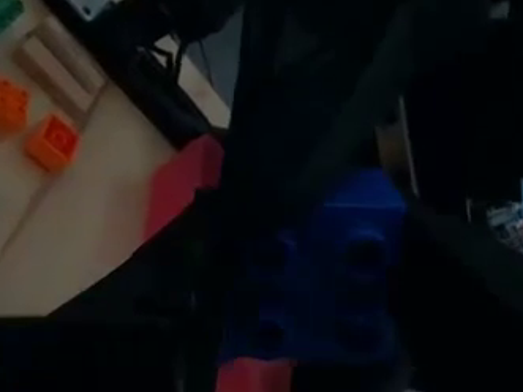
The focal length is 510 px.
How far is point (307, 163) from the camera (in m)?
0.089
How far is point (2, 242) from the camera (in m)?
0.346
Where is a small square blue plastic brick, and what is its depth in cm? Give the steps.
Pixel: (310, 294)
Edge pixels: (246, 263), (388, 271)
Apparent size = sqrt((388 - 246)**2 + (271 - 263)**2) = 142 px
True size ~ 2.5 cm
Depth = focal length * true size / apparent size = 510 * 2.5 / 142 = 9.0 cm
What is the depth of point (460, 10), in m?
0.115
